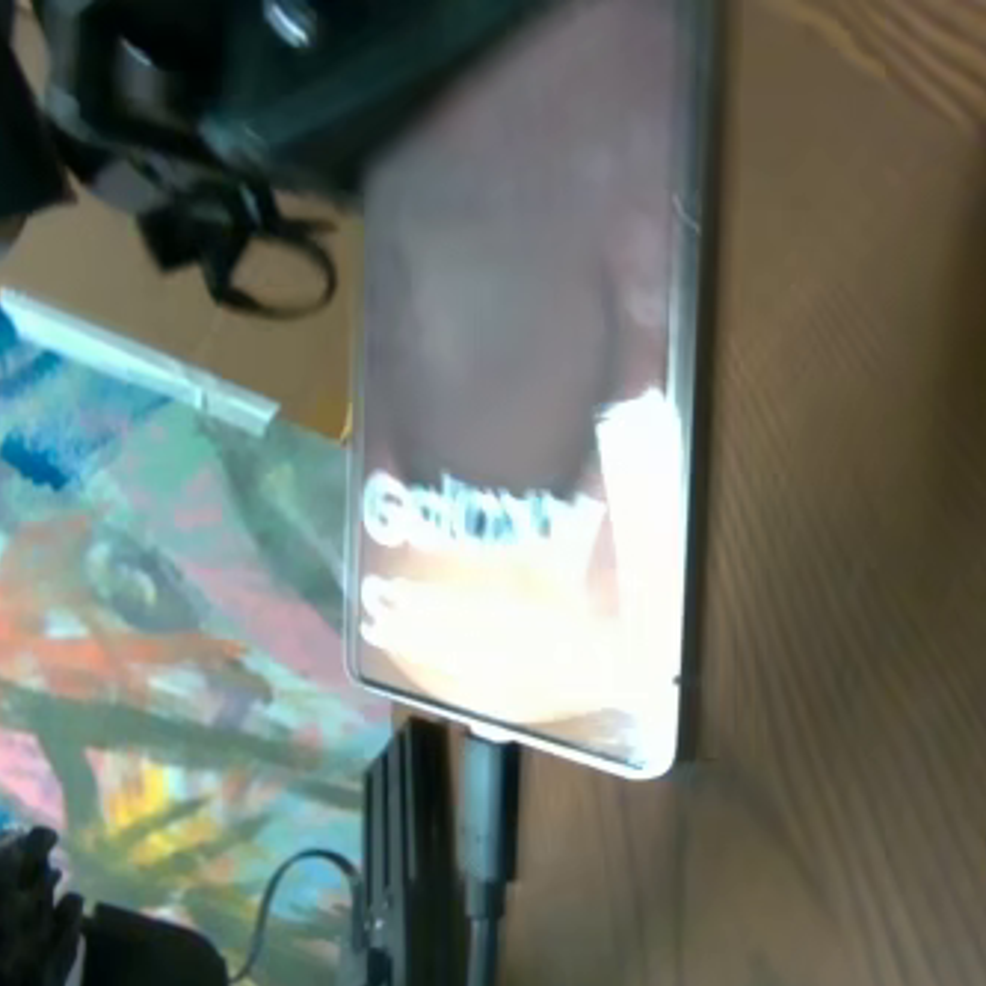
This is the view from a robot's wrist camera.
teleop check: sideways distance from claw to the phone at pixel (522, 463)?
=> right by 0.3 centimeters
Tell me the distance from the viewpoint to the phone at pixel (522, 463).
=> 14.0 centimeters
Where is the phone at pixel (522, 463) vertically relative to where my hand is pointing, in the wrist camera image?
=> up by 2.2 centimeters
